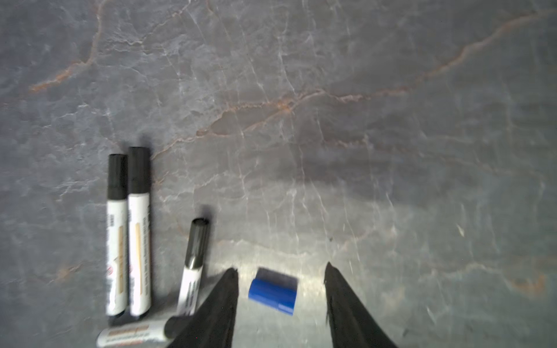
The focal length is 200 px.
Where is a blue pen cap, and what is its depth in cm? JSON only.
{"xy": [273, 292], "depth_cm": 14.6}
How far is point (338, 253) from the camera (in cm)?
13.7
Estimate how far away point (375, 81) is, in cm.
12.0
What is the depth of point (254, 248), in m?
0.15
